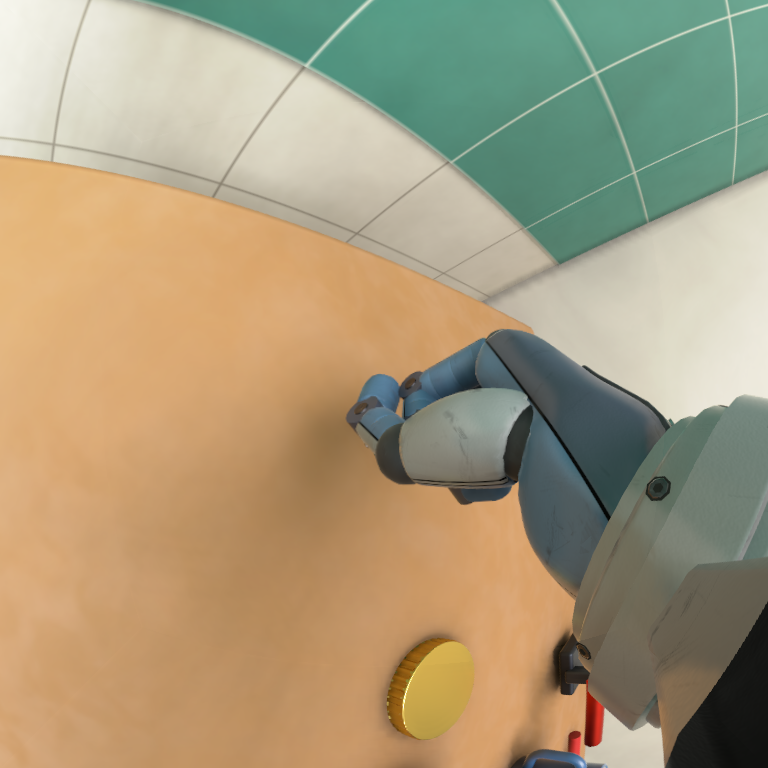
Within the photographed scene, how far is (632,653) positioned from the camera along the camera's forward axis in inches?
1.15

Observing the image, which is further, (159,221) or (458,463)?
(159,221)

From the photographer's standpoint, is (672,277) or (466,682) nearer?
(466,682)

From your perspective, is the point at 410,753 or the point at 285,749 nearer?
the point at 285,749

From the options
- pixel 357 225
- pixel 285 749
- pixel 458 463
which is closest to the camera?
pixel 458 463

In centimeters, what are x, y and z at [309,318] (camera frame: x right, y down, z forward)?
(-4.6, -4.0, 21.5)

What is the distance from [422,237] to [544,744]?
36.21 inches

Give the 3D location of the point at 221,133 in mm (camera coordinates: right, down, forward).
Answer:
(-235, -362, 394)

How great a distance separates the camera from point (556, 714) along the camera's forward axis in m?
0.281

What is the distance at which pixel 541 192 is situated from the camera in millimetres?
617

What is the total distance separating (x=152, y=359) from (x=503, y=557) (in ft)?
1.004

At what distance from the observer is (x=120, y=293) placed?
5.31 inches

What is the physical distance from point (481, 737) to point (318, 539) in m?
0.254

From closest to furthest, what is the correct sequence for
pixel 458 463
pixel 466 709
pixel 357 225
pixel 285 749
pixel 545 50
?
pixel 458 463 < pixel 285 749 < pixel 466 709 < pixel 545 50 < pixel 357 225

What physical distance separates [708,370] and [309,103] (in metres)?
0.976

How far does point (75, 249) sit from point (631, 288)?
1.042 metres

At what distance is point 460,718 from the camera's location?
18.9cm

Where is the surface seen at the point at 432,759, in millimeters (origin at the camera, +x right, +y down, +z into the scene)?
(35, 275, 157)

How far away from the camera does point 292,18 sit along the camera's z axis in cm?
24.8

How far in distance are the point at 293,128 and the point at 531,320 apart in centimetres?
81.4

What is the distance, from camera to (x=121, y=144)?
0.342 m

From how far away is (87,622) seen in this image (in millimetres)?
83

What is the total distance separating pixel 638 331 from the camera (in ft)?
2.465
